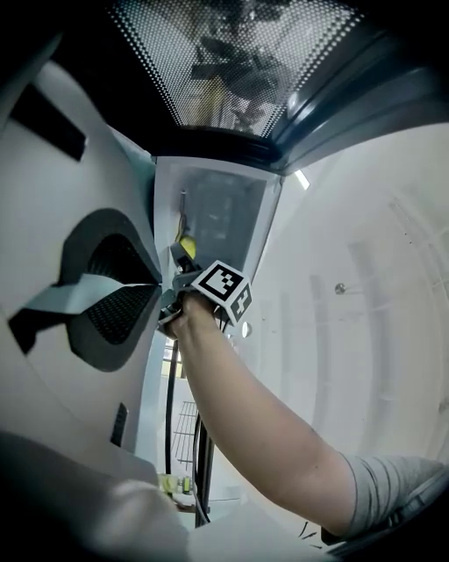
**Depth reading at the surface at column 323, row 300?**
2.78 meters

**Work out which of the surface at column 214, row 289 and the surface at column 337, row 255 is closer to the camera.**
The surface at column 214, row 289

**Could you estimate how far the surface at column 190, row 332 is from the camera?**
0.17 meters

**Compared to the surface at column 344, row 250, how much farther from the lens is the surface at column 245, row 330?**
1.82 meters

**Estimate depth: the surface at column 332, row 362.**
2.20 meters

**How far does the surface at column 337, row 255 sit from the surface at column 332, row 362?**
2.36 meters

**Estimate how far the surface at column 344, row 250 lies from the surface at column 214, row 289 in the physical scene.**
3.33 meters

